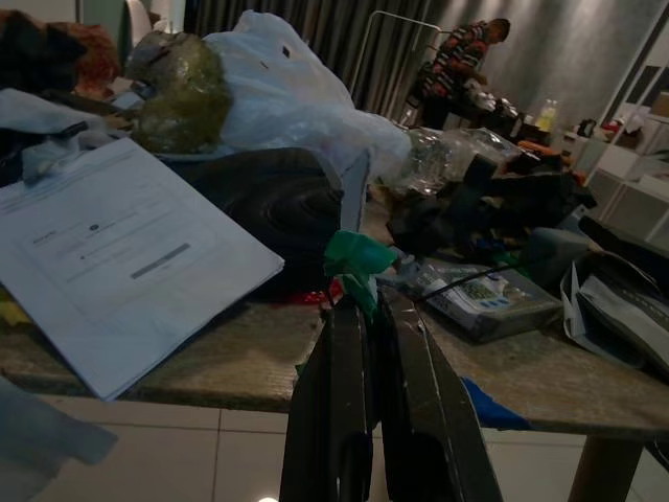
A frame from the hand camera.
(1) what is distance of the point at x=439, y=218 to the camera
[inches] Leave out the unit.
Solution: 13.0
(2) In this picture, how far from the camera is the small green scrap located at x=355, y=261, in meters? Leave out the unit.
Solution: 0.103
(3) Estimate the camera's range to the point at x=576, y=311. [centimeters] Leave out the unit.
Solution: 30.9
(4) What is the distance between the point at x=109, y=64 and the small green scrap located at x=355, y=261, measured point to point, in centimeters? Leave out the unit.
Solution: 54.9
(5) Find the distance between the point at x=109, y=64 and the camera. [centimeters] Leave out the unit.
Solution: 51.4
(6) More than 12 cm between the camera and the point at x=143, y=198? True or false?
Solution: True
